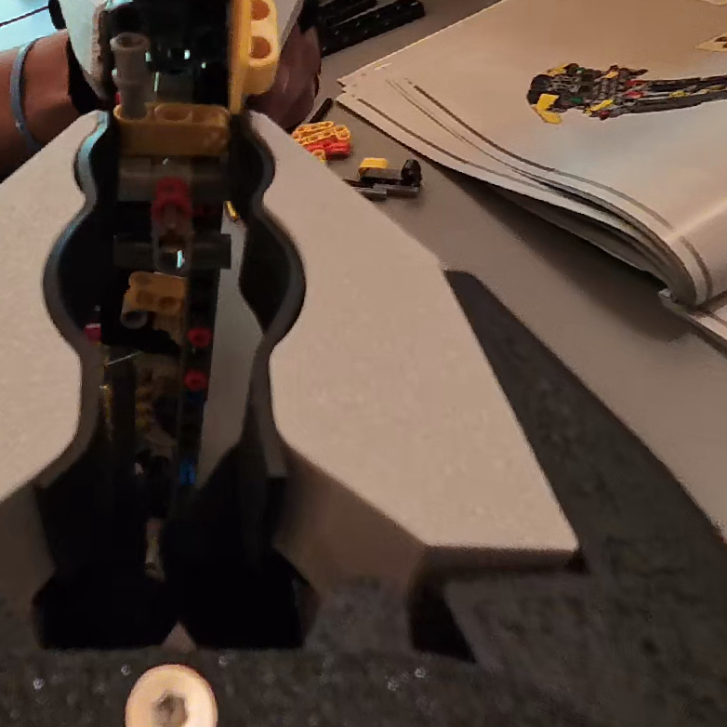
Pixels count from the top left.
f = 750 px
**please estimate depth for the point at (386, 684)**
The point at (386, 684) appears at a camera distance of 5.9 centimeters.

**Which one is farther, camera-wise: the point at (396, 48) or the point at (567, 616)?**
Between the point at (396, 48) and the point at (567, 616), the object deeper in the scene is the point at (396, 48).

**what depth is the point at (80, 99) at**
In this image, the depth of the point at (80, 99) is roughly 24.4 centimeters.

